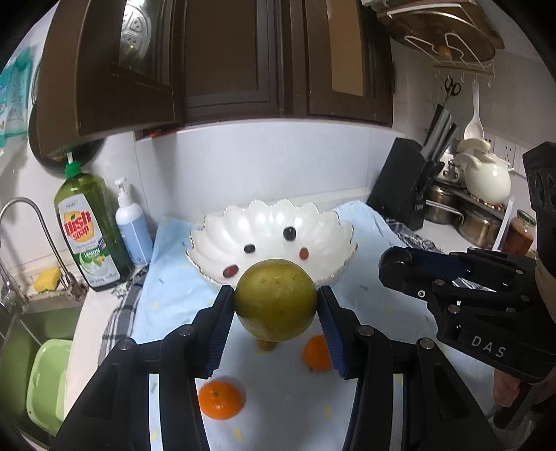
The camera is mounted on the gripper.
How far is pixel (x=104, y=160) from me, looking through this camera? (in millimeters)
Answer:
approx. 308 millimeters
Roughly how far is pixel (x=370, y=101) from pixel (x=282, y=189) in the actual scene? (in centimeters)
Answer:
approx. 43.8 centimeters
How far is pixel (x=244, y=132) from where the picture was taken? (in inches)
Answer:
approx. 15.9 inches
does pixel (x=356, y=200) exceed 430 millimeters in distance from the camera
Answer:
yes
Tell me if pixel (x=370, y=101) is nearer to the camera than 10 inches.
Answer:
no
